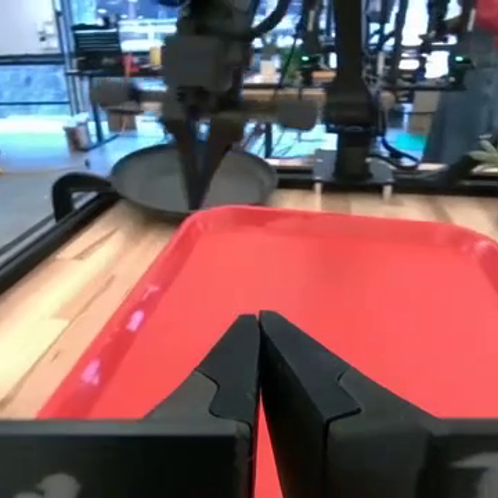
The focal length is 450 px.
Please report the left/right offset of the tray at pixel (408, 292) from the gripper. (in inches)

7 inches to the right

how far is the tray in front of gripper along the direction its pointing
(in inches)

12 inches

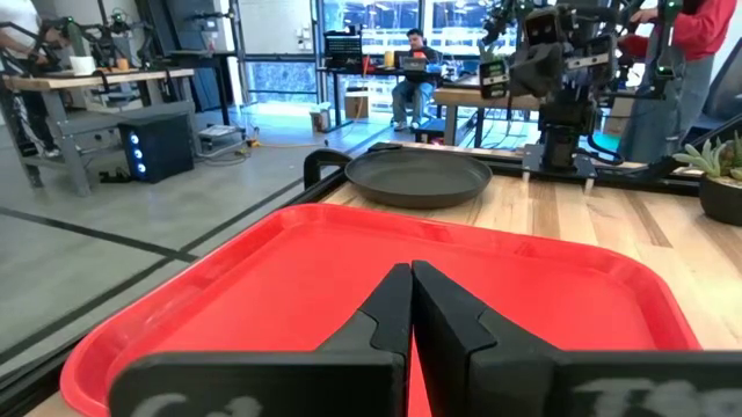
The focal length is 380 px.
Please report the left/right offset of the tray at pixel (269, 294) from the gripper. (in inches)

5 inches to the left

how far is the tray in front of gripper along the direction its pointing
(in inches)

9 inches

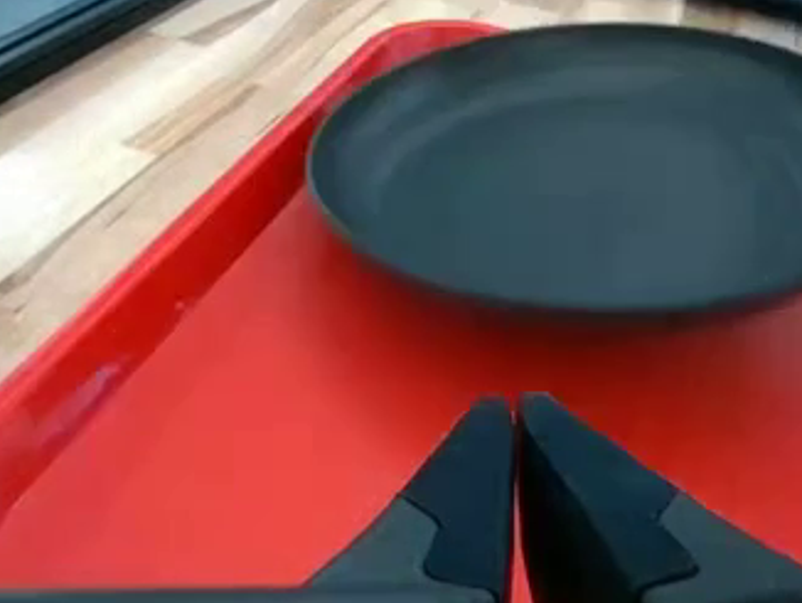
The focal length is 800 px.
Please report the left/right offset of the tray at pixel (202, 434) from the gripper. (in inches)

4 inches to the left

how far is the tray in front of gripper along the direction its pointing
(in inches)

5 inches

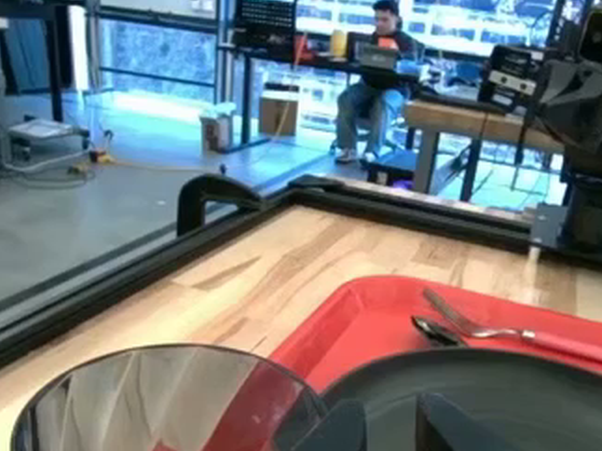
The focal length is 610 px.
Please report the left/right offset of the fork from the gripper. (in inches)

7 inches to the right

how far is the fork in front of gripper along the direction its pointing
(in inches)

14 inches

